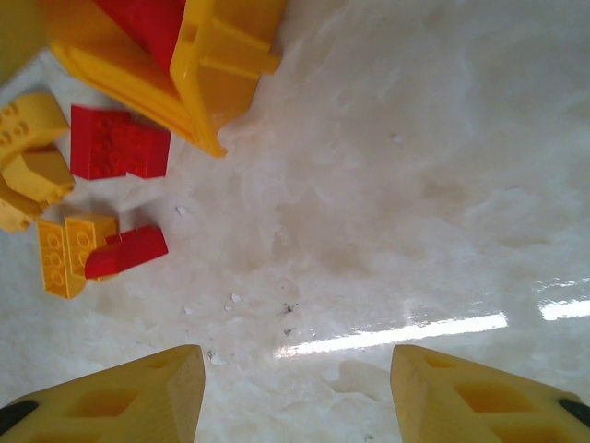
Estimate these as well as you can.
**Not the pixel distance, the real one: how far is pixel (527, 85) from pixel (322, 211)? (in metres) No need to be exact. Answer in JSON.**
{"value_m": 0.12}

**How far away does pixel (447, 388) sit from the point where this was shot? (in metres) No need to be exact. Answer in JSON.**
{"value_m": 0.07}

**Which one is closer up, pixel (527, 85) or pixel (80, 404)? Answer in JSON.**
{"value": "pixel (80, 404)"}

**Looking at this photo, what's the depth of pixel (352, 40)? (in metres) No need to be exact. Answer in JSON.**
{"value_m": 0.19}

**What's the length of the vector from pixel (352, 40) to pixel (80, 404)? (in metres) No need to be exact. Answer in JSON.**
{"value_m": 0.19}

